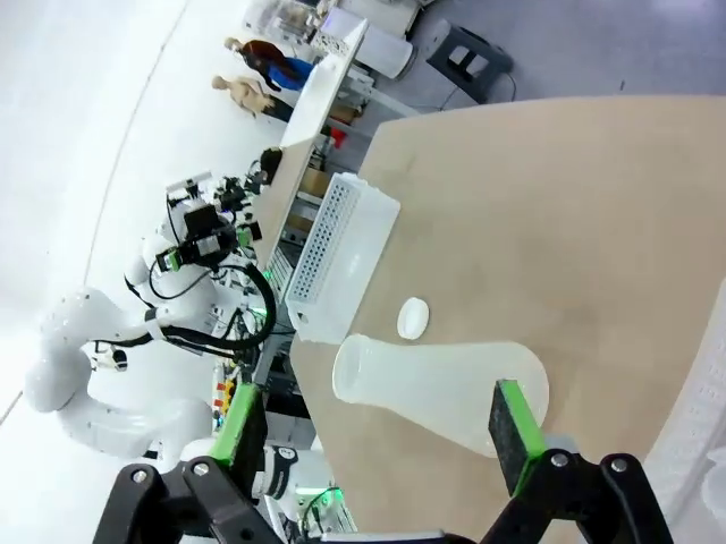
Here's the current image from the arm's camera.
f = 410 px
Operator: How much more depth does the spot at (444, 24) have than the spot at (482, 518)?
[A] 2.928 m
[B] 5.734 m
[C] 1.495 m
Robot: C
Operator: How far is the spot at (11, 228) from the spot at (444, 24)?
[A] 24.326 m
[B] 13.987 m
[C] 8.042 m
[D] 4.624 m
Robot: D
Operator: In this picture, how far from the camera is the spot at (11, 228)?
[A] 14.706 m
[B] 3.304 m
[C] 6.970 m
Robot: B
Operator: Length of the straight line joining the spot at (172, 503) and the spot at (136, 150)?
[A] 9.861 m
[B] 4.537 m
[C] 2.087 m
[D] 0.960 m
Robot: B
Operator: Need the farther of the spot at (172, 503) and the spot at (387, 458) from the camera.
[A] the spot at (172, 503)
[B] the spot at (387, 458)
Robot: B
